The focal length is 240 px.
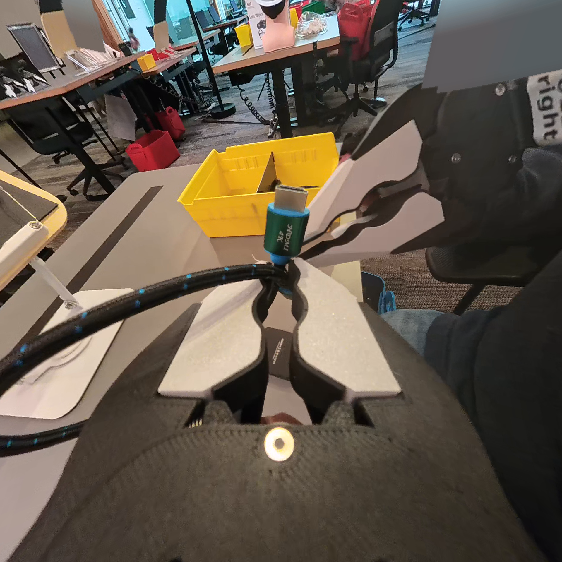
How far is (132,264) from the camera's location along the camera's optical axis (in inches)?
20.47

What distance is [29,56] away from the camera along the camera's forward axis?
2194mm

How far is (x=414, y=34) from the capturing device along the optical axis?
161.24 inches

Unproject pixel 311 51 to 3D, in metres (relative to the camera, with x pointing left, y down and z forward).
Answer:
(-0.170, -1.276, 1.308)

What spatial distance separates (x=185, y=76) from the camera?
3395 mm

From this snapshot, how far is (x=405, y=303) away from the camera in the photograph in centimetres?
107.3

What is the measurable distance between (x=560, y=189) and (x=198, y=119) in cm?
429.7

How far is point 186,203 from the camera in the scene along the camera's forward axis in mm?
462

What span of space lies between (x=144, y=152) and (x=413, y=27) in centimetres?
548.6

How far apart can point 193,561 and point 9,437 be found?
0.095 m

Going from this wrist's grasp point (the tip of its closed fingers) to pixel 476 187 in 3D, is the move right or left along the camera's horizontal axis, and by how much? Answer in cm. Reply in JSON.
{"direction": "right", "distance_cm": 12.0}

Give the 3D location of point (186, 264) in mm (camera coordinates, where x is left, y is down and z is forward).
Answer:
(193, -35, 484)

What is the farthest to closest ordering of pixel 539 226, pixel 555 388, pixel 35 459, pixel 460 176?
pixel 35 459
pixel 539 226
pixel 555 388
pixel 460 176

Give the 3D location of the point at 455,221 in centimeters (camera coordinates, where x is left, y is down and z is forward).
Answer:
(-11.3, -3.8, 15.2)

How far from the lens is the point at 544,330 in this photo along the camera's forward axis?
19.4 centimetres

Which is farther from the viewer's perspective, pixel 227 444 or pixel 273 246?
pixel 273 246

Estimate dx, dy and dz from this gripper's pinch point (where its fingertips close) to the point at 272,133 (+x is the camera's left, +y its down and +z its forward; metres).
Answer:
(0.086, -1.569, 2.379)

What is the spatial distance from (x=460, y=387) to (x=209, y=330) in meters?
0.282

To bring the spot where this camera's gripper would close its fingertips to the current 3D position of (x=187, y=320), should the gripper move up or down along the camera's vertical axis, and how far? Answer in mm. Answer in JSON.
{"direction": "down", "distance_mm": 25}

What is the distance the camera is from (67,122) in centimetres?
226.1

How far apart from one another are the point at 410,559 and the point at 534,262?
1.138ft

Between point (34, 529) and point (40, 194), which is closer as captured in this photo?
point (34, 529)

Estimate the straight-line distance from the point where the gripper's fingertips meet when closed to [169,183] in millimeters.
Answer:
753

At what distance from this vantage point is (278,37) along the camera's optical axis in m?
1.313

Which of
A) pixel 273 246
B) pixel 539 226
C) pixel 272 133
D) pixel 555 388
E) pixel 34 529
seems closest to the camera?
pixel 34 529

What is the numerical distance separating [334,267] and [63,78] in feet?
9.607

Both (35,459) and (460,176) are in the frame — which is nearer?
(460,176)
